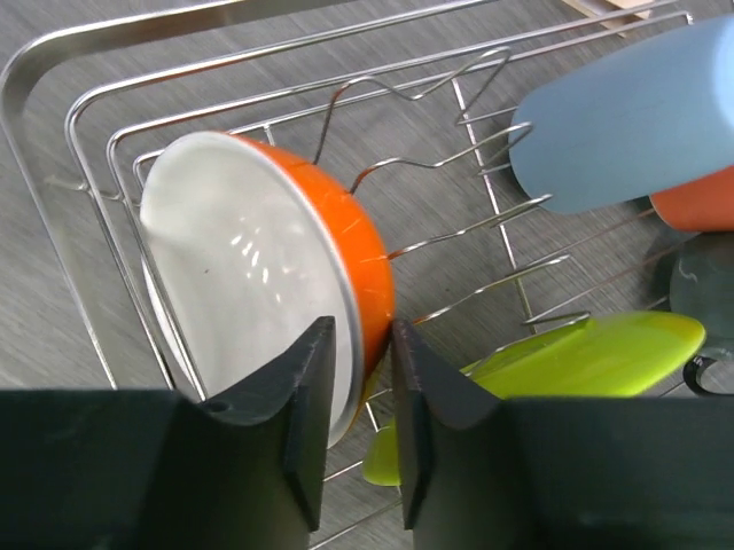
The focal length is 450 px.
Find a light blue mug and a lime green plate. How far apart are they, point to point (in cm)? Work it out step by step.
Light blue mug: pixel (635, 125), depth ≈ 18.7 cm
Lime green plate: pixel (613, 355), depth ≈ 14.5 cm
Difference across the image ≈ 9.5 cm
Depth difference = 18.7 - 14.5 = 4.2 cm
Distance = √(difference across the image² + depth difference²) = √(9.5² + 4.2²) = 10.4 cm
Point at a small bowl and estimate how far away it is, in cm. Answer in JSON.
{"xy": [264, 246], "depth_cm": 17.0}
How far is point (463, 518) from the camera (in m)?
0.048
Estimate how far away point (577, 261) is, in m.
0.305
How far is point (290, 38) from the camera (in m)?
0.243
